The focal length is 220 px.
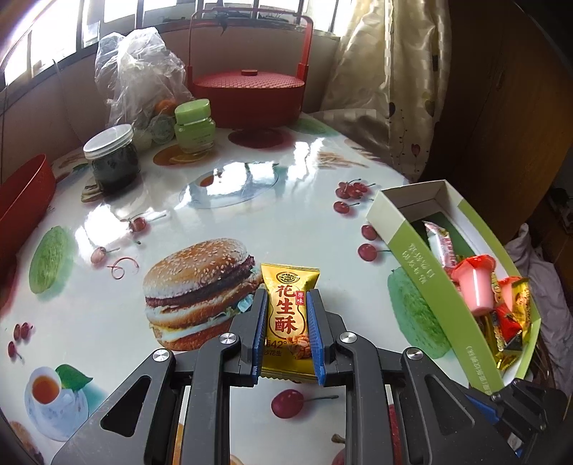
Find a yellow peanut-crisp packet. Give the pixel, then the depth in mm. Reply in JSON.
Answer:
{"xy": [289, 322], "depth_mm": 109}

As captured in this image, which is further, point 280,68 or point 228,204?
point 280,68

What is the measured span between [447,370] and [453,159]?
875mm

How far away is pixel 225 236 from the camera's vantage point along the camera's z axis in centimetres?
18.1

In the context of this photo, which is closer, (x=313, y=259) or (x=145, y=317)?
(x=145, y=317)

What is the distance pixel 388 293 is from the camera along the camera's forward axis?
163 millimetres

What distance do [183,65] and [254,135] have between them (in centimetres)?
18.3

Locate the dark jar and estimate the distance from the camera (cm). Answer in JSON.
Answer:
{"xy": [114, 161], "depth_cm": 18.8}

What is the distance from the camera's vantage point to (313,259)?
0.177 meters

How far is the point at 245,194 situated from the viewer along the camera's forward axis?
0.711 ft

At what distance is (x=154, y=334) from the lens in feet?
0.396

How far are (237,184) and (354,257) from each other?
0.141 m

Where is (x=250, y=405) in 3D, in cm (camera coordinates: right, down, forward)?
(-2.0, 9.9, 10.3)

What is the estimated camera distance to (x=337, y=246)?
18.8 centimetres

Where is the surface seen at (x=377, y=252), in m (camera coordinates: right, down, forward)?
(0.085, 0.011, 0.189)

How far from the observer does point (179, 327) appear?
0.419 feet

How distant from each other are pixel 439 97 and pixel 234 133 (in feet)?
1.961

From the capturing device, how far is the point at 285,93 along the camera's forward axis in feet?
0.992

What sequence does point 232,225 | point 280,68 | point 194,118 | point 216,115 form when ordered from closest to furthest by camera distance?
point 232,225 < point 194,118 < point 216,115 < point 280,68
